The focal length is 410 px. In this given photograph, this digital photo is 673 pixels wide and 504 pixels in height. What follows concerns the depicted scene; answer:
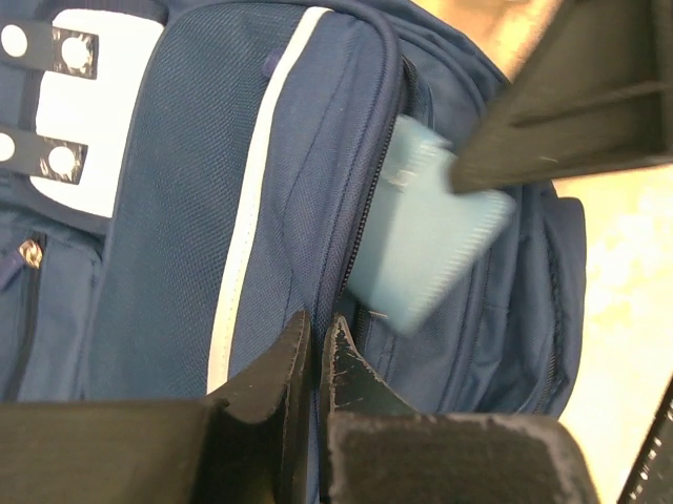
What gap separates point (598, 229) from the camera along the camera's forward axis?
0.256m

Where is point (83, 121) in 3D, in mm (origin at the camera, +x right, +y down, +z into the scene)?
(-150, -77, 234)

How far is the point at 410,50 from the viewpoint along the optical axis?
207 millimetres

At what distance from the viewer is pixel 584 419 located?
0.859ft

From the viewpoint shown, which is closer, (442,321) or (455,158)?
(455,158)

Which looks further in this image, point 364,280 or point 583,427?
point 583,427

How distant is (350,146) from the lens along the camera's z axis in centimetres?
14.3

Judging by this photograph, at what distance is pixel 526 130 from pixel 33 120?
0.857ft

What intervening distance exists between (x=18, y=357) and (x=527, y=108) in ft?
1.044

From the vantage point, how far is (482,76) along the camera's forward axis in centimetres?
20.9

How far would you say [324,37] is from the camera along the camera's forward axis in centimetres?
16.8

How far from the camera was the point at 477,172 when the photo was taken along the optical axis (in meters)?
0.162

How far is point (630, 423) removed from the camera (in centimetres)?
25.8

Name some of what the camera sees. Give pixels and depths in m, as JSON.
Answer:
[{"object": "booklet", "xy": [426, 237], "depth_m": 0.182}]

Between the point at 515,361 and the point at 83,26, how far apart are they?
0.309 metres

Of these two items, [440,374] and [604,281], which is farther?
[604,281]

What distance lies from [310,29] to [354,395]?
0.155 meters

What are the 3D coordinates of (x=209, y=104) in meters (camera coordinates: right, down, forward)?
(-0.063, -0.071, 0.191)
